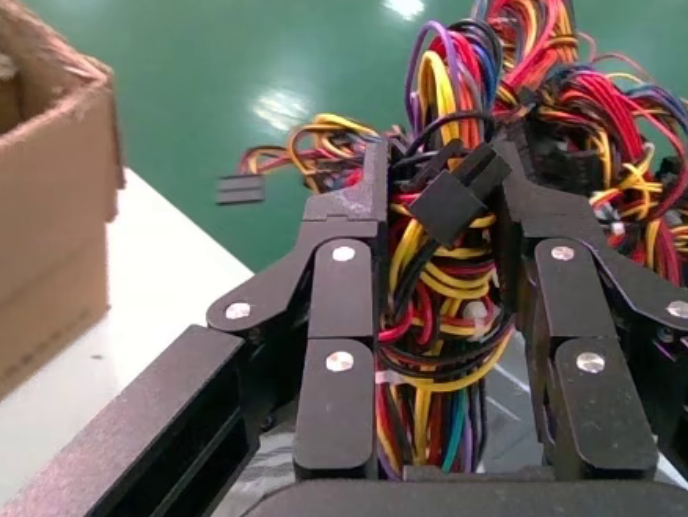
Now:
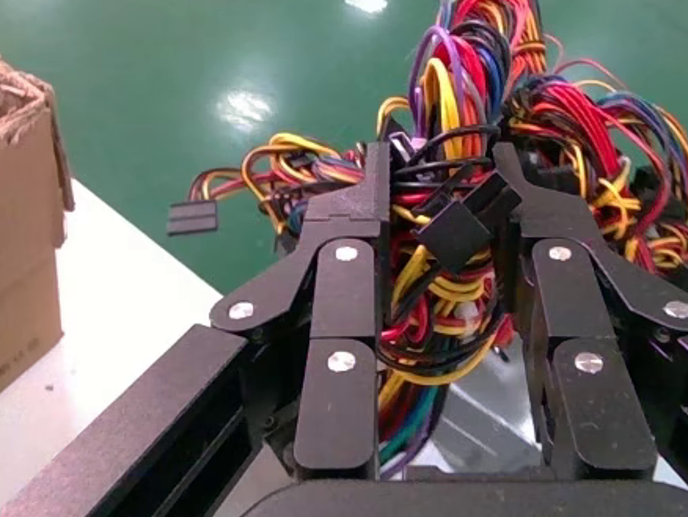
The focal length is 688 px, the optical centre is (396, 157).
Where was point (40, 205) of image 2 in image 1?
[96, 179]
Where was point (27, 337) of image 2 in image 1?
[78, 307]
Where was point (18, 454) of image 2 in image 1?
[67, 416]
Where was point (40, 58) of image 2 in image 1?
[93, 47]
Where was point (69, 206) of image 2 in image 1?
[122, 183]
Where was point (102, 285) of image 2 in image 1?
[148, 263]
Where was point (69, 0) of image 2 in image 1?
out of view
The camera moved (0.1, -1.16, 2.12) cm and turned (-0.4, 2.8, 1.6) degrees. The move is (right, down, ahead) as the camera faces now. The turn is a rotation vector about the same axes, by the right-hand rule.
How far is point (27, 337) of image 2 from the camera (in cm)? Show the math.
In image 1: (78, 307)
Lens distortion: small
Corrected for the turn = (78, 307) rotated by (0.4, -2.8, -1.6) degrees = (41, 315)
Shift in y = 315 − 337 = -22 px
Pixels from centre = 315 − 157 = 158 px
Depth = (focal length × move down − pixels from centre × move ahead) / shift = (688 × (-1.16) − 158 × 2.12) / (-22) = (-798.08 − 334.96) / (-22) = -1133.04 / (-22) = 51.5 cm
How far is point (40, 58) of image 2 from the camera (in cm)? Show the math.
In image 1: (93, 47)
Lens distortion: small
Corrected for the turn = (93, 47) rotated by (0.4, -2.8, -1.6) degrees = (48, 49)
Shift in y = 49 − 58 = -9 px, too small to triangulate
Depth by eye ≈ 164.4 cm
